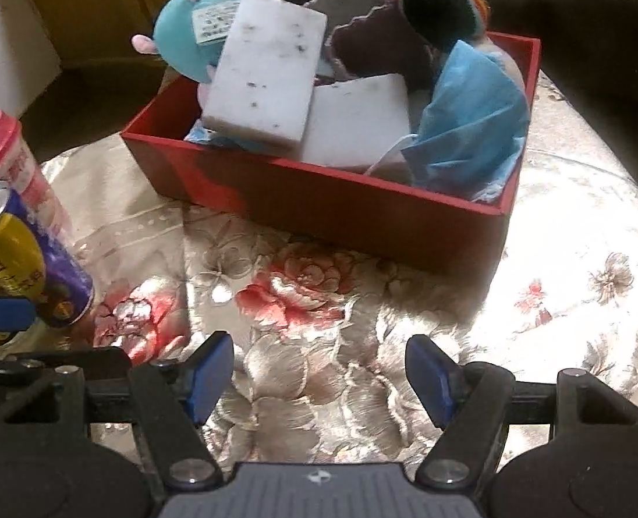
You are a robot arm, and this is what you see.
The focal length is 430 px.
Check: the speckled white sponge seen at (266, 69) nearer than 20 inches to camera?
Yes
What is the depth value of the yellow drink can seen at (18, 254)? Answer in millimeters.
Roughly 230 millimeters from the viewpoint.
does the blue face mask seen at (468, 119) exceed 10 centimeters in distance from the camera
Yes
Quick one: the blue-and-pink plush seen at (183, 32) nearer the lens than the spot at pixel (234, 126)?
No
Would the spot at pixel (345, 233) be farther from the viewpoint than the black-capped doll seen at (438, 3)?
Yes
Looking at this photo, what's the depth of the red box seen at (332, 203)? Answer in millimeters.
251 millimeters, roughly.
